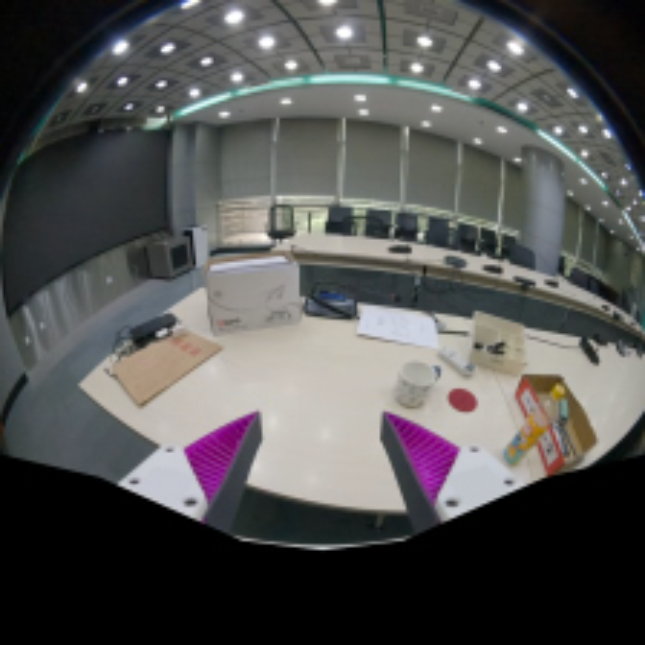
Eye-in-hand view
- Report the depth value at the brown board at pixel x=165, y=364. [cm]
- 66.1 centimetres
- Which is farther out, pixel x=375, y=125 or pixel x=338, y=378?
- pixel x=375, y=125
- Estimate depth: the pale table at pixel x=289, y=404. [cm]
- 57.8 centimetres
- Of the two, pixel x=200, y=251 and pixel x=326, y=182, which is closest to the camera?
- pixel x=200, y=251
